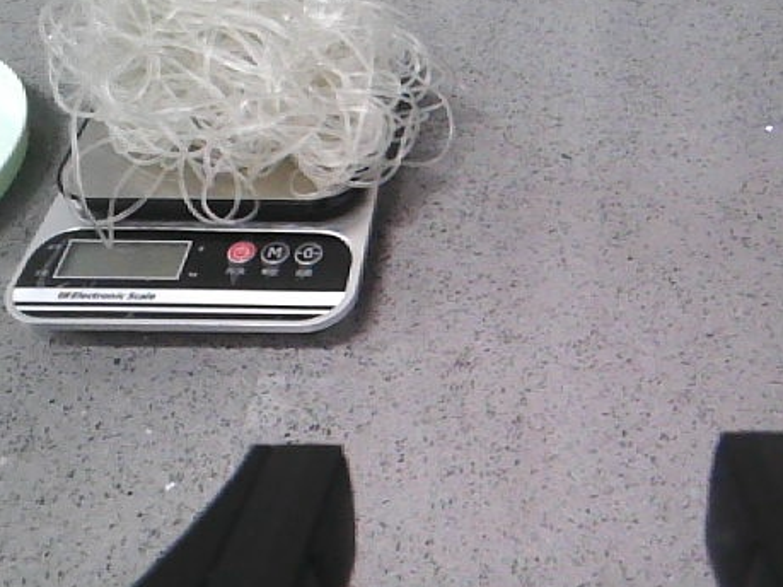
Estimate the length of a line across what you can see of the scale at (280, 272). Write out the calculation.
Real span ≈ 14.7 cm
Edges: (33, 242), (365, 252)
Span in pixels = √((365 − 33)² + (252 − 242)²) = 332 px
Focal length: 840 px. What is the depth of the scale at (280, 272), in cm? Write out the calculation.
Depth = focal length × real span ÷ span in pixels = 840 × 14.7 ÷ 332 = 37.2 cm
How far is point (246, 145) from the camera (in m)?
0.36
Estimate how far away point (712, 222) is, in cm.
39.8
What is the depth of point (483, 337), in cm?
35.8
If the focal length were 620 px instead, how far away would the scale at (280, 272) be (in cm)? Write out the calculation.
Depth = focal length × real span ÷ span in pixels = 620 × 14.7 ÷ 332 = 27.5 cm
